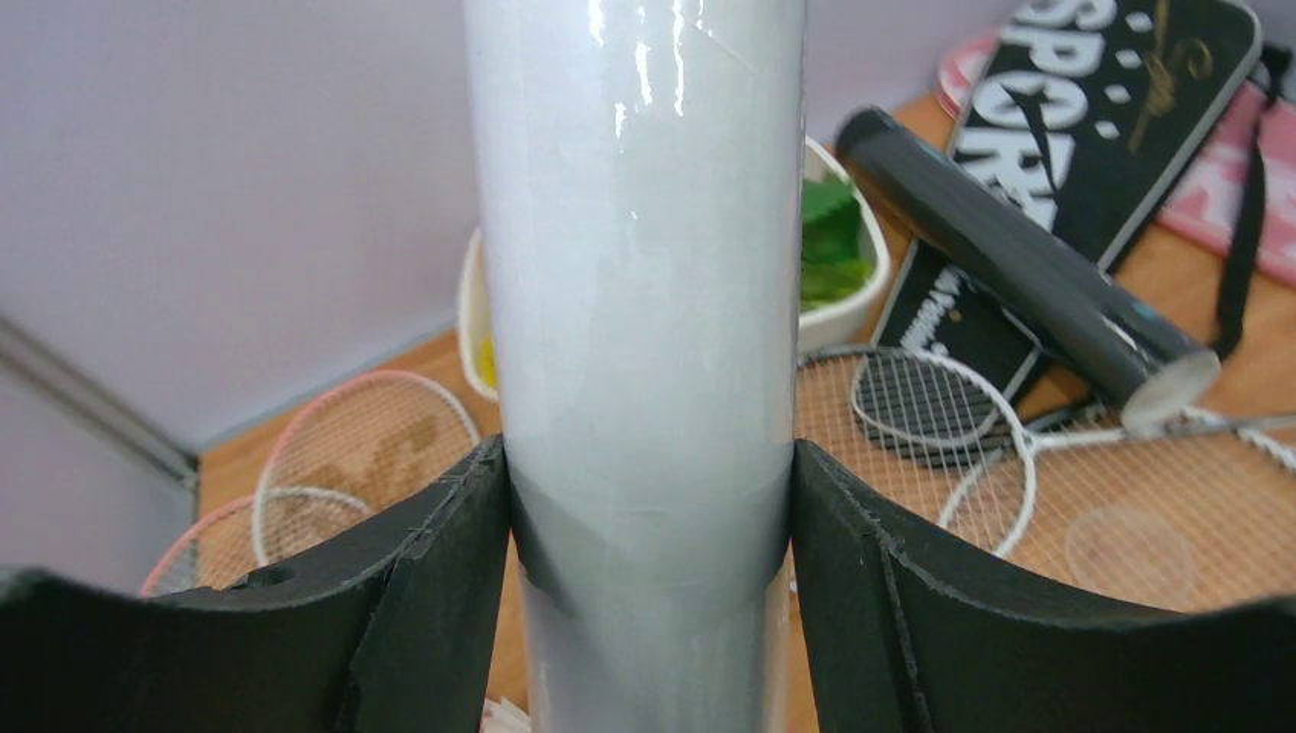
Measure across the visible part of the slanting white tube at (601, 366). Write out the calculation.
Real size ≈ 5.3 cm
Opposite edges: (497, 366), (793, 366)
Size in the image = 793 − 497 = 296 px
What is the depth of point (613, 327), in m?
0.103
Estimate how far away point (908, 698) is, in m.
0.077
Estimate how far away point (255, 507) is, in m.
0.569
